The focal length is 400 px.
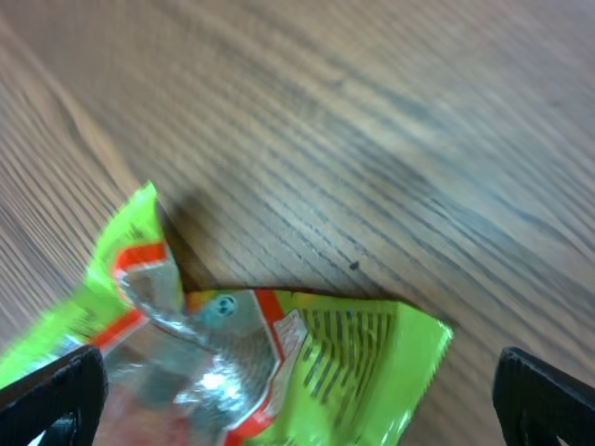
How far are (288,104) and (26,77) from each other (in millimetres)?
151

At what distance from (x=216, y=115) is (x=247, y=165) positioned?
3.0 cm

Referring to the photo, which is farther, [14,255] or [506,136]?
[14,255]

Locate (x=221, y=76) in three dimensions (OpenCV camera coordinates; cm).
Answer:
(-3.8, -7.3, 19.9)

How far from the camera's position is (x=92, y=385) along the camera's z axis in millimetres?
90

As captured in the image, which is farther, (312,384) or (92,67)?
(92,67)

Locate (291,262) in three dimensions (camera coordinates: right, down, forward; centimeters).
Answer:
(-0.3, 1.9, 19.4)

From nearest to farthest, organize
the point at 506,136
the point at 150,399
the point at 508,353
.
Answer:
the point at 508,353
the point at 506,136
the point at 150,399

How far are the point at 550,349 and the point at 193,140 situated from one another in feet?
0.62

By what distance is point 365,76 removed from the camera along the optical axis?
185 millimetres

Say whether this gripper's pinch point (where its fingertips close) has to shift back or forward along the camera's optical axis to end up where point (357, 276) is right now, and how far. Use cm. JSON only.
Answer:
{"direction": "forward", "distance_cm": 9.3}

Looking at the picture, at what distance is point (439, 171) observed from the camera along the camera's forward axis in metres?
0.18

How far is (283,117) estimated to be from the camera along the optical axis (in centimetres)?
19.3

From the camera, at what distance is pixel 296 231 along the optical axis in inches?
7.60

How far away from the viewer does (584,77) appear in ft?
0.55

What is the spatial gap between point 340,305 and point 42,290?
6.51 inches

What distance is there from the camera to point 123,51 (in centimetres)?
20.9

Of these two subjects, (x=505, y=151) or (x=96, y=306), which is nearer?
(x=505, y=151)

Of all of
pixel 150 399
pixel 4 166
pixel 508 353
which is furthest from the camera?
pixel 4 166

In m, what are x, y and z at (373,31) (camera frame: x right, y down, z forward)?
(0.035, -0.088, 0.184)

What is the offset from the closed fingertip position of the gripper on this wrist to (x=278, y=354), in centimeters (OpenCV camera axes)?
(-0.9, 2.8, 9.4)

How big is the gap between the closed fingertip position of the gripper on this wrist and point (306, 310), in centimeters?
9.6

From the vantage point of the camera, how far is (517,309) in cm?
17.5

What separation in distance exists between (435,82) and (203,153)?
0.12m

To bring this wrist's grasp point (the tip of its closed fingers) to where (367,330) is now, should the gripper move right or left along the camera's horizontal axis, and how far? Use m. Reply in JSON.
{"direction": "right", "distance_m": 0.032}

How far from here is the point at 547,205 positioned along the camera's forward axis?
0.17m

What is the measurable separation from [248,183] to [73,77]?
11.5cm
